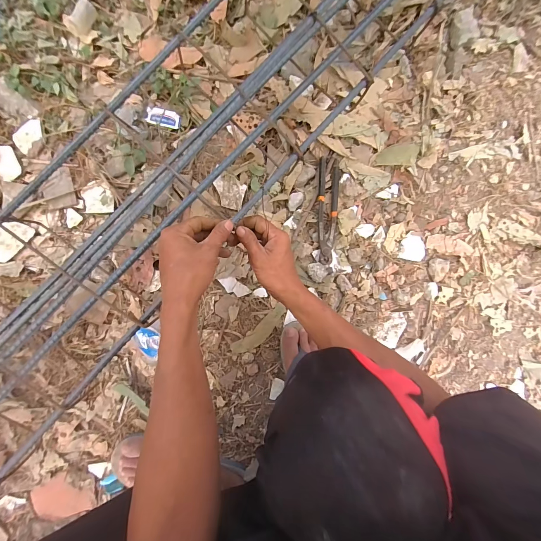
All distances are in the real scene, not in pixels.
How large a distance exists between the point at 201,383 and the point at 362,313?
0.391m

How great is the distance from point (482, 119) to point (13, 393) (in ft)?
3.478

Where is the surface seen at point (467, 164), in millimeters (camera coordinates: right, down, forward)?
(416, -225, 580)

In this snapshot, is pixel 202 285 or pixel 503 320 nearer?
pixel 202 285

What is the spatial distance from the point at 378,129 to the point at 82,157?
57.6 cm

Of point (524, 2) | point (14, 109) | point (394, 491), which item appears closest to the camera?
point (394, 491)

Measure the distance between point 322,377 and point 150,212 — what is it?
46.3cm

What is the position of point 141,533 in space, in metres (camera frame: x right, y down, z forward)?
(-0.117, 0.237, 0.248)

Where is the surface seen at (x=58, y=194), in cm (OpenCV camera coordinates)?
(-39.6, -14.2, 51.3)

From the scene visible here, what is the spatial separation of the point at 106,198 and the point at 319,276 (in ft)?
1.406

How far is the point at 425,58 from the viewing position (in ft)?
1.818

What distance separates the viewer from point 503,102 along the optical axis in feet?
1.894

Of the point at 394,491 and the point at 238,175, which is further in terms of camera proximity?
the point at 238,175

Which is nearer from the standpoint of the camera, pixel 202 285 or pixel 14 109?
pixel 202 285

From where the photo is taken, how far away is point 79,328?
51.5 cm

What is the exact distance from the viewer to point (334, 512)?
0.490 feet

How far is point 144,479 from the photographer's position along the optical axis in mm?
266

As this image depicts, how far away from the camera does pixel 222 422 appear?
21.55 inches

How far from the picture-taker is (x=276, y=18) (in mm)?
538

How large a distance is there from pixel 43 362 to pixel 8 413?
10.7cm

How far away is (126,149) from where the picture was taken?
510 mm

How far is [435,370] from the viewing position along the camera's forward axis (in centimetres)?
59.9

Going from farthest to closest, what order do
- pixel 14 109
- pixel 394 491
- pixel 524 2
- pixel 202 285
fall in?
pixel 524 2 > pixel 14 109 > pixel 202 285 > pixel 394 491
